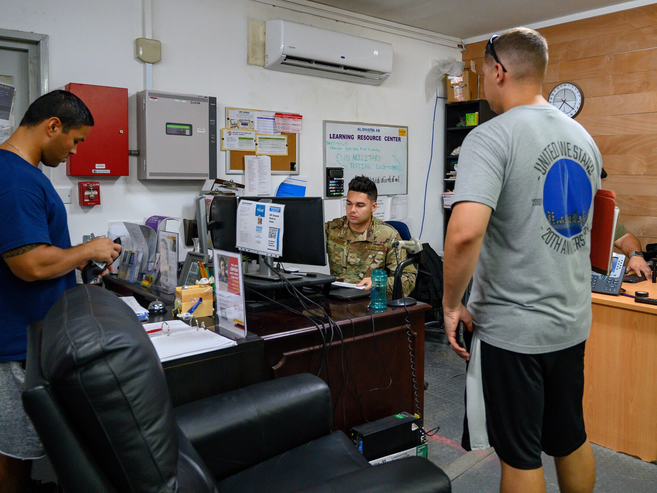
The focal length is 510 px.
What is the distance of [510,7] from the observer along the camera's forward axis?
4.09m

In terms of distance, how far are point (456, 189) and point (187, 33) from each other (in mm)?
2614

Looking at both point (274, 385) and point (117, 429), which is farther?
point (274, 385)

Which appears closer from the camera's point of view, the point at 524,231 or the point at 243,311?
the point at 524,231

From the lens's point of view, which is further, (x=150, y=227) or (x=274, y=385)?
(x=150, y=227)

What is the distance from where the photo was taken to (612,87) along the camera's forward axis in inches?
162

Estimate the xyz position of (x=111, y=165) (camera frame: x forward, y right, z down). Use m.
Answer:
(2.94, -1.27, -0.47)

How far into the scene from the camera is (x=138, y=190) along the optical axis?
315 centimetres

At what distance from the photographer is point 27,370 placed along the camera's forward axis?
0.97 m

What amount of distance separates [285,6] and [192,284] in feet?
8.21

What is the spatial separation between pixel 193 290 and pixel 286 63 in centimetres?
230

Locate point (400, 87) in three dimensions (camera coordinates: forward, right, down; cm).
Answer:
(455, 64, -140)

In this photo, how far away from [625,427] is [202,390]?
2.02 metres

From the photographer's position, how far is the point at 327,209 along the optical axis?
13.7ft

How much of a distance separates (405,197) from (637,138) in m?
1.86

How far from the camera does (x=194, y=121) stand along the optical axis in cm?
318

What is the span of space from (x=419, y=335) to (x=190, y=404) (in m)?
1.17

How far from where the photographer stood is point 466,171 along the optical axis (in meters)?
1.35

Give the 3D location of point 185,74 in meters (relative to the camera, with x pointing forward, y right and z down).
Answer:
(3.30, -0.94, -1.12)

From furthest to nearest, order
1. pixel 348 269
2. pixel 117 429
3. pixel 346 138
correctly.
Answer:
1. pixel 346 138
2. pixel 348 269
3. pixel 117 429

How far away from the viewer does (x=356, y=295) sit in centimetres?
235

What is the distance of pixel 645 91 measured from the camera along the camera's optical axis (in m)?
3.95

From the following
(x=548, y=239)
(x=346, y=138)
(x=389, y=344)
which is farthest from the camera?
(x=346, y=138)
